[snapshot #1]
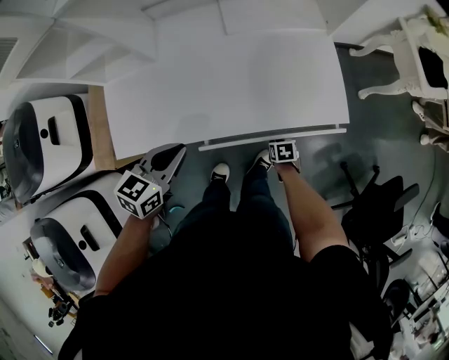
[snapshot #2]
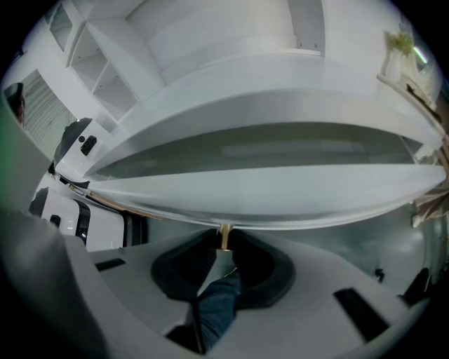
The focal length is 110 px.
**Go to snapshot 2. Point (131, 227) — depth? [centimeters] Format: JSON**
{"estimate_cm": 77.5}

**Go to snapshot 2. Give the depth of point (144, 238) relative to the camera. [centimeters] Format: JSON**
{"estimate_cm": 87.9}

